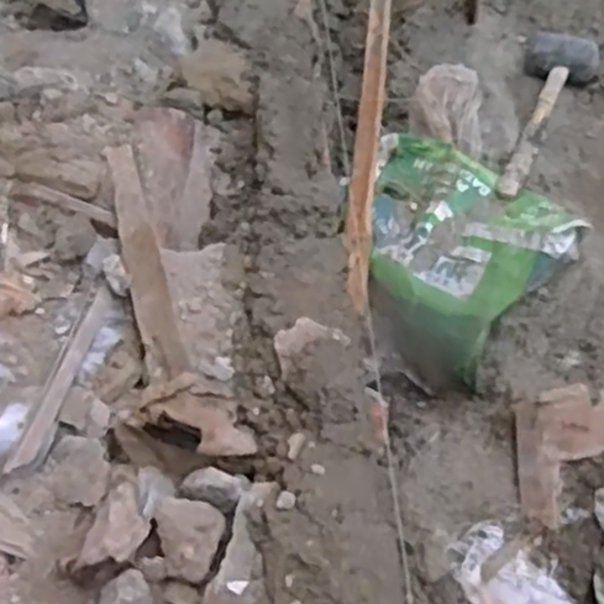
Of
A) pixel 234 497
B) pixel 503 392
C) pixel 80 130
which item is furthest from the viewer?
pixel 80 130

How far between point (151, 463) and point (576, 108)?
717mm

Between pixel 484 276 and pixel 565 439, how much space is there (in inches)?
7.74

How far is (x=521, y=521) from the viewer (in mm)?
802

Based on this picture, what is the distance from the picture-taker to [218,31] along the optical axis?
1.04m

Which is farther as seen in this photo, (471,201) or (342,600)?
(471,201)

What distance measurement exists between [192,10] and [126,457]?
1.996 feet

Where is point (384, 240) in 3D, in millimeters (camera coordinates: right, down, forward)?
(99, -73, 973)

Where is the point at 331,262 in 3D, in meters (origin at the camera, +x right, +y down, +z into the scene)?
(0.032, -0.042, 0.866)

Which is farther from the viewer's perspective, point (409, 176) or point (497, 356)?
point (409, 176)

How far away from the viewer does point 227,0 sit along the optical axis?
1028 mm

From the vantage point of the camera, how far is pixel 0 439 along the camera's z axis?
781mm

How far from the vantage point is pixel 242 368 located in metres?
0.84

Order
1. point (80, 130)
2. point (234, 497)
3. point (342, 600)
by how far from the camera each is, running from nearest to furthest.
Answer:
1. point (342, 600)
2. point (234, 497)
3. point (80, 130)

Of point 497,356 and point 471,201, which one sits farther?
point 471,201

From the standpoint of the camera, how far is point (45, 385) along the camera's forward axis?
0.82 metres

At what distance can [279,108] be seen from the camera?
0.95m

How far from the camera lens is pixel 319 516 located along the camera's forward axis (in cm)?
72.0

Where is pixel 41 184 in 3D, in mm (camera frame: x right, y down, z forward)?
(-279, -127, 912)

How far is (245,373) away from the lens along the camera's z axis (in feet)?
2.73

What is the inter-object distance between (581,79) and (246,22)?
17.96 inches

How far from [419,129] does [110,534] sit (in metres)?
0.61

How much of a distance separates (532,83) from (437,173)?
0.705ft
